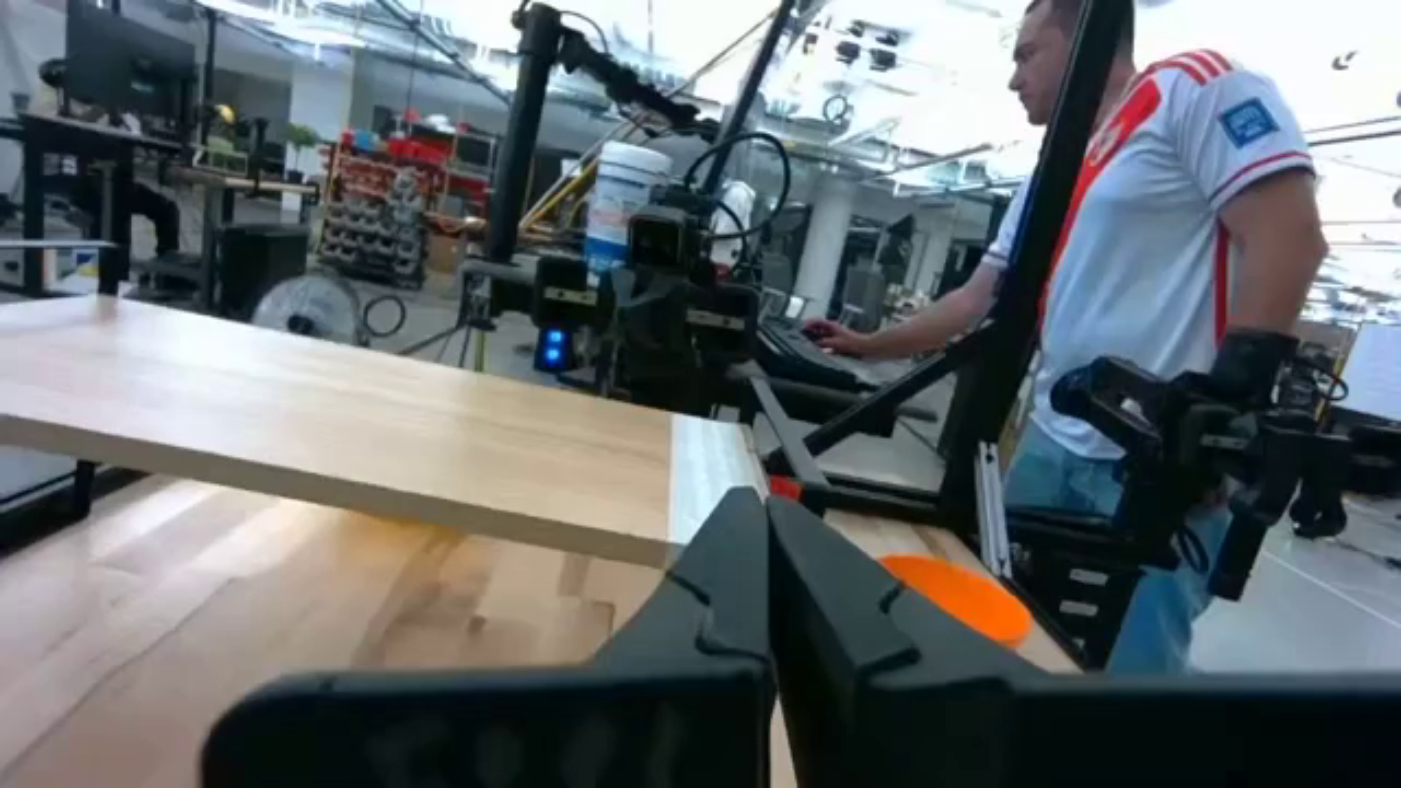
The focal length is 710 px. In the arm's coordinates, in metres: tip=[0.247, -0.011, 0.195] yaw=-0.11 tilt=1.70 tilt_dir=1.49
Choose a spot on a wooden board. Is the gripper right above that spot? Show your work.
Wooden board: at (154, 390)
Spot straight below the gripper: below the image
Error right in the image: about -0.228 m
Error up in the image: about 0.178 m
Image right, in the arm's axes = (cos(yaw), sin(yaw)) = (cos(-0.11), sin(-0.11)) = (0.994, -0.110)
Image up, in the arm's axes = (-sin(yaw), cos(yaw)) = (0.110, 0.994)
Move = error right * image right + error up * image up = -0.228 * (0.994, -0.110) + 0.178 * (0.110, 0.994) = (-0.207, 0.202) m
New position = tip + move = (0.247, -0.011) + (-0.207, 0.202) = (0.040, 0.191) m
Length of the move = sqrt((-0.207)^2 + 0.202^2) = 0.289 m
Lined up (within 0.02 m)? 0.289 >= 0.02, so no
